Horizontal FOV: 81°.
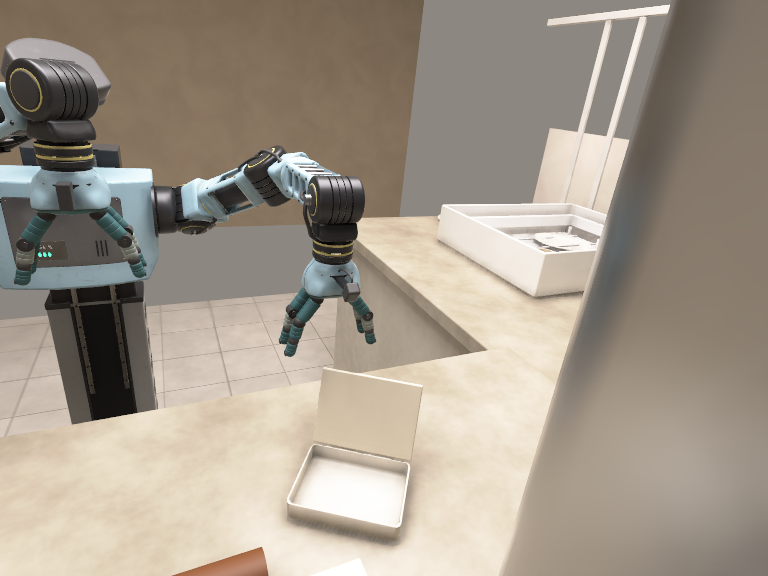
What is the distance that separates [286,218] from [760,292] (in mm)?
5154

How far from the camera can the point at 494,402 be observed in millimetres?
917

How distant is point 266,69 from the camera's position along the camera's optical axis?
4.340 metres

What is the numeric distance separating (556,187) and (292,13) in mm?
3015

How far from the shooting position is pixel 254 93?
4.380m

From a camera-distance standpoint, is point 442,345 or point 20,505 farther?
point 442,345

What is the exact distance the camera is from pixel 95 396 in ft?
4.091

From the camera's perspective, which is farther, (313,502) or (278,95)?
(278,95)

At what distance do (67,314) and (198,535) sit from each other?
81.5 centimetres

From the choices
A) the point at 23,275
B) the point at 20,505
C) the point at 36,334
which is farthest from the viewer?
the point at 36,334

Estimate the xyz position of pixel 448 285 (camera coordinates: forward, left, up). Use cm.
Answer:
(146.9, -21.0, 0.8)

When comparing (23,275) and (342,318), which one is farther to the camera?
(342,318)

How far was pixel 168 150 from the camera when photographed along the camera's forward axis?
4.266m

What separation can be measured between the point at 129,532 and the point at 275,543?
0.189m

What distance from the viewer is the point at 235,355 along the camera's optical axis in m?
2.591

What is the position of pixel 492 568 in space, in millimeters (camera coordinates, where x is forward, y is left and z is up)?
(589, -142, -366)

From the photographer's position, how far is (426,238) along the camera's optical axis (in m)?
1.931

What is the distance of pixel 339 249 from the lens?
0.635 meters

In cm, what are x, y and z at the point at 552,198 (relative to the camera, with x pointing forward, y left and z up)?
(311.7, -116.3, 61.8)

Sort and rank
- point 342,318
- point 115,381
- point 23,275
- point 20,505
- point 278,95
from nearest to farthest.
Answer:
point 23,275 → point 20,505 → point 115,381 → point 342,318 → point 278,95

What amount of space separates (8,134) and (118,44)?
4.150 meters

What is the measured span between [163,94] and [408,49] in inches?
98.80

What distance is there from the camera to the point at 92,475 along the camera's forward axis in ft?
2.165
